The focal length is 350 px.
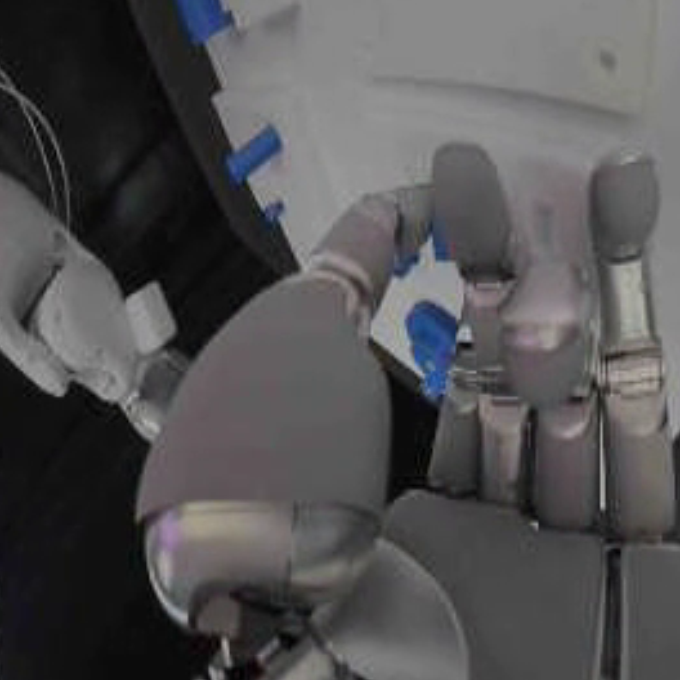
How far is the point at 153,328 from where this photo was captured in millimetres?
316

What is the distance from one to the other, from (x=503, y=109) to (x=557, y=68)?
0.095 feet

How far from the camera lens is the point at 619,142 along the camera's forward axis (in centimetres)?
7.2

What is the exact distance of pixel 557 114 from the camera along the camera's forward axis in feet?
0.27

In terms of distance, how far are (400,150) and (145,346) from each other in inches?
11.26

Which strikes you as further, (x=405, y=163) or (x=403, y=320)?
(x=403, y=320)

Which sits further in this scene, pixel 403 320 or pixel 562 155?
pixel 403 320

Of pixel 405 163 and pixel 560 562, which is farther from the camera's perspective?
pixel 405 163

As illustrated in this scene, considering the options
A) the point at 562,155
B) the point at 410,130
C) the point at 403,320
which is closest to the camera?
the point at 562,155

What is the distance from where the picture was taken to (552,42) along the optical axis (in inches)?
2.57

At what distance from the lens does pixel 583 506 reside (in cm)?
7.0

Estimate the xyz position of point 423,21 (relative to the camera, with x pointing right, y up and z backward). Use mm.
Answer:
(24, 83, -93)

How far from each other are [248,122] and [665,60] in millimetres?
258

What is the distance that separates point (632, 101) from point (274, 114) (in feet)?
0.65

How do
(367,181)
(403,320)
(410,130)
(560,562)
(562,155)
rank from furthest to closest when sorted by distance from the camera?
(403,320)
(367,181)
(410,130)
(562,155)
(560,562)

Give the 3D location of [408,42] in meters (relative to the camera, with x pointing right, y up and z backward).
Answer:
(0.020, 0.083, -0.103)

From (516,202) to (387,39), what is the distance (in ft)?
0.22

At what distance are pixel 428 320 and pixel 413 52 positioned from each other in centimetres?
12.9

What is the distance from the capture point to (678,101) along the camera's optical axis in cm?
5.1

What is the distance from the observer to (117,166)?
2.703 feet

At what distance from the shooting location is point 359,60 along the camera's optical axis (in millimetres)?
131

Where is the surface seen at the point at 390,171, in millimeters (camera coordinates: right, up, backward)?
(23, 66, -162)

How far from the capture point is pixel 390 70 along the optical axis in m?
0.12
